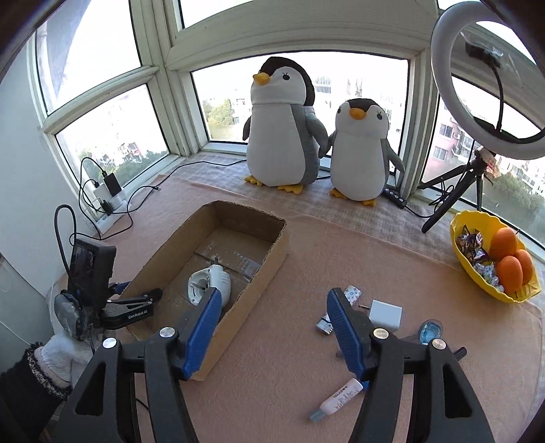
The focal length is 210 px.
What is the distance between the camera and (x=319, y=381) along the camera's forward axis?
213 millimetres

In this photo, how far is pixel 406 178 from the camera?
376 millimetres

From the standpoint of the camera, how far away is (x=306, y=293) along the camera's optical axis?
0.30 meters

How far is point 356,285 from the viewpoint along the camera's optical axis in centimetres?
29.7

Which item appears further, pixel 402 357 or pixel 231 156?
pixel 231 156

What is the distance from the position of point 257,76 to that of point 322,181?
286 mm

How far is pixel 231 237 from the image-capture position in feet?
1.27

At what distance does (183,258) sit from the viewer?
0.35 meters

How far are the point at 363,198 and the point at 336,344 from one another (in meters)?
0.29

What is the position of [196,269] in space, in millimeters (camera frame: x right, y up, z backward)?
(-135, -57, -348)

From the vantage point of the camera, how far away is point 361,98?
0.30 m

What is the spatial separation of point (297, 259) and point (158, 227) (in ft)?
1.09

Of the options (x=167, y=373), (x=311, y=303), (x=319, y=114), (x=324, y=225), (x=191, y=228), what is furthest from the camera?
(x=319, y=114)

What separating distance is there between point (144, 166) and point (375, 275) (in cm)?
76.5

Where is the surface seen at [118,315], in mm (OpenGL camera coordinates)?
(-187, -95, -191)

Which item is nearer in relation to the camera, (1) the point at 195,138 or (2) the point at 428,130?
(2) the point at 428,130

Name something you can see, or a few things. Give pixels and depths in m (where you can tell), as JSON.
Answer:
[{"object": "yellow fruit bowl", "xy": [477, 218]}, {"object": "tripod", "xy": [477, 164]}, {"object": "white charger", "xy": [385, 314], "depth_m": 0.238}, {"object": "white tube", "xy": [337, 400], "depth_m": 0.178}, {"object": "box", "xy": [269, 262], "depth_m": 0.283}, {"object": "patterned pack", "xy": [351, 293]}]

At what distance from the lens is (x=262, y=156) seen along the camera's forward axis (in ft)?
1.45
